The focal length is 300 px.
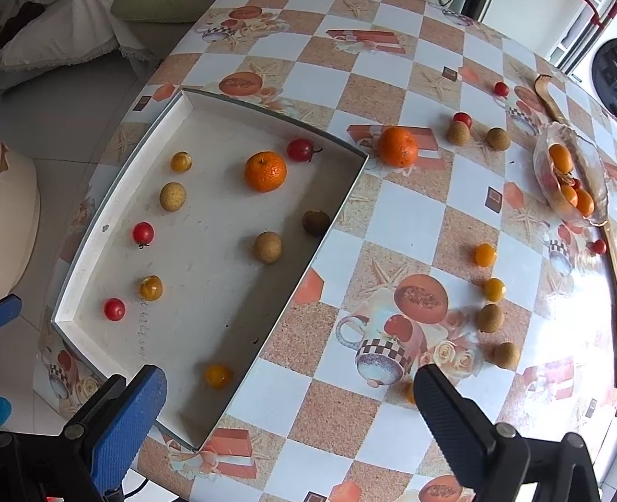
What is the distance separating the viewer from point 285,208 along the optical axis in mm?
264

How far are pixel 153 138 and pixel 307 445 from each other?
1.116 feet

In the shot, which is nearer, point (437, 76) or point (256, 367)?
point (256, 367)

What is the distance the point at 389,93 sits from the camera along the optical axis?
0.960 feet

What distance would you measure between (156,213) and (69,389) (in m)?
0.23

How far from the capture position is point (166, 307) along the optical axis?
9.74 inches

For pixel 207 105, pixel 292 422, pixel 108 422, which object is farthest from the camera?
pixel 207 105

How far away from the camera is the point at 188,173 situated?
0.28m

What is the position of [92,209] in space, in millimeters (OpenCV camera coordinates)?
(-253, -58, 279)

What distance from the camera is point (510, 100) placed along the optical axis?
0.959ft

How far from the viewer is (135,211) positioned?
271 millimetres

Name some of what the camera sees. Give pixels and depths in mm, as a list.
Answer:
- table [397, 225]: 262 mm

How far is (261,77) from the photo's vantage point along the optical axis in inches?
11.96

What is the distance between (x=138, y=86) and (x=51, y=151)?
1.848 feet

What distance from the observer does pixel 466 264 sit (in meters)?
0.25

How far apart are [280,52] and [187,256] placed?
274 mm

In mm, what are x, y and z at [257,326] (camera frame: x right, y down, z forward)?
(-44, 64, 243)

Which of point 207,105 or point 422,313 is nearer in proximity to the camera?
point 422,313
